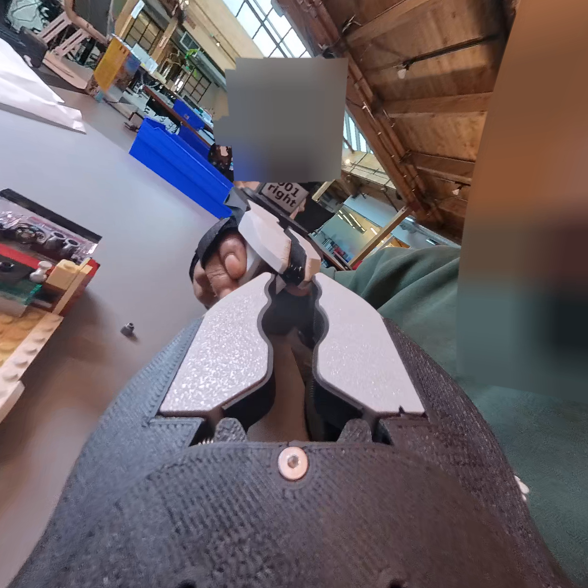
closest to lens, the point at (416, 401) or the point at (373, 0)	The point at (416, 401)
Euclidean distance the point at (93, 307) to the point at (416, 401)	23.3 cm
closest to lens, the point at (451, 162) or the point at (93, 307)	The point at (93, 307)
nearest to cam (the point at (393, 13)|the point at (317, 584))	The point at (317, 584)
